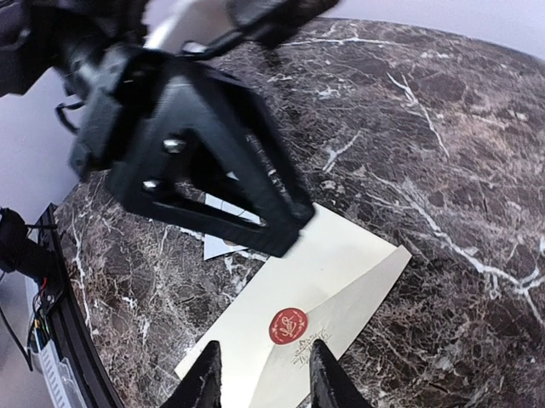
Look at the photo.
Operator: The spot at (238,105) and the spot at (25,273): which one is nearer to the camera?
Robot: the spot at (238,105)
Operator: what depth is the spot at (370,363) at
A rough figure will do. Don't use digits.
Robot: eight inches
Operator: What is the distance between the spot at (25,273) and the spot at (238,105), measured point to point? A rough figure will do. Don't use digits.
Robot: nineteen inches
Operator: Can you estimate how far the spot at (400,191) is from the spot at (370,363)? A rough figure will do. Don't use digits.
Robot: six inches
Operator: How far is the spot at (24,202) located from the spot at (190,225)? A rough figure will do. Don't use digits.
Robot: twenty-six inches
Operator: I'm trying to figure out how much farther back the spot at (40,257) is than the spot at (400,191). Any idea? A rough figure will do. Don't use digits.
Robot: five inches
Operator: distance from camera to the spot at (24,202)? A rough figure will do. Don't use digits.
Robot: twenty inches
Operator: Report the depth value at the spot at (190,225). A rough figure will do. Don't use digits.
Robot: five inches
